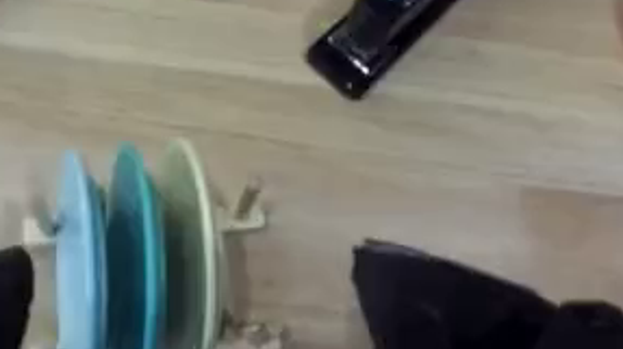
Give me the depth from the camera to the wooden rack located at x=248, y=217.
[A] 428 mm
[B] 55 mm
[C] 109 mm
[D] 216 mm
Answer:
A
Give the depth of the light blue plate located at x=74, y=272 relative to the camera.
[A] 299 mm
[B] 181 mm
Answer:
A
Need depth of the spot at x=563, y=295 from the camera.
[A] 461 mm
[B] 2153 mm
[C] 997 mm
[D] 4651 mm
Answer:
A
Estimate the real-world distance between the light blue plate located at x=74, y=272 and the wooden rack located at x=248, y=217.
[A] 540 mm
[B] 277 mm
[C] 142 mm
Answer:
C
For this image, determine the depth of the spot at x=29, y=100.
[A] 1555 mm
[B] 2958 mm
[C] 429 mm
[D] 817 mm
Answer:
C
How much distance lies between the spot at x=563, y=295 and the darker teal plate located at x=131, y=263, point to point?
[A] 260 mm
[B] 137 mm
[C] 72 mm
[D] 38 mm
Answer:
A
